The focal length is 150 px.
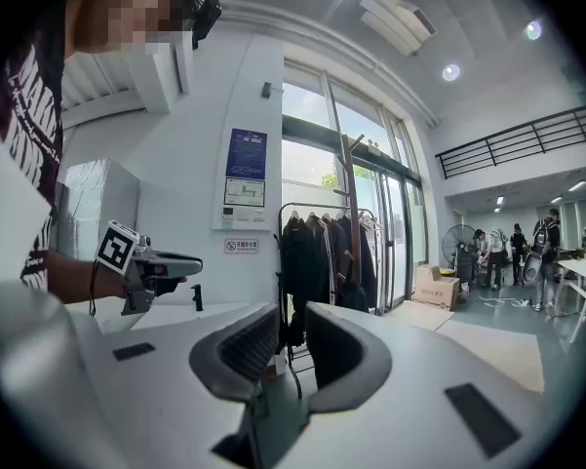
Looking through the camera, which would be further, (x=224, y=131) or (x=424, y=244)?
(x=424, y=244)

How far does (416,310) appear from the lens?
6.045 ft

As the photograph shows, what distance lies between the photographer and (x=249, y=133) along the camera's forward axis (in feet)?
3.50

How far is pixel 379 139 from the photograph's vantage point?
244.5cm

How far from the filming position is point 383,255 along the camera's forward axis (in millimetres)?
2065

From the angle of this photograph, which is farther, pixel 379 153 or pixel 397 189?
pixel 397 189

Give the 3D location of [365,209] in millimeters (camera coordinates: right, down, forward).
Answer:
(742, -260, 1412)

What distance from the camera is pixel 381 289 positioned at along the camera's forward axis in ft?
6.75

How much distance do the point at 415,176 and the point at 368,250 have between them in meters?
3.14

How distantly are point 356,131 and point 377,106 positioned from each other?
1757 mm

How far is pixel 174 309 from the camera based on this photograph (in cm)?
76.5

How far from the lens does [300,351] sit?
1.28 m

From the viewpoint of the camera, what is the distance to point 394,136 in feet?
8.49

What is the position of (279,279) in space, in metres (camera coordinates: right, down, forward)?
(-0.102, 0.334, 1.067)

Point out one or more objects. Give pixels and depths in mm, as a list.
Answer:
- rack (352, 218): 584 mm

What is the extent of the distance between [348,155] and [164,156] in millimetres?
1293

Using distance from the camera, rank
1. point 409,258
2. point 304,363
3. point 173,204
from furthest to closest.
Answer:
1. point 409,258
2. point 304,363
3. point 173,204

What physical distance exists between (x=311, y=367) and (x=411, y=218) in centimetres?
307.6
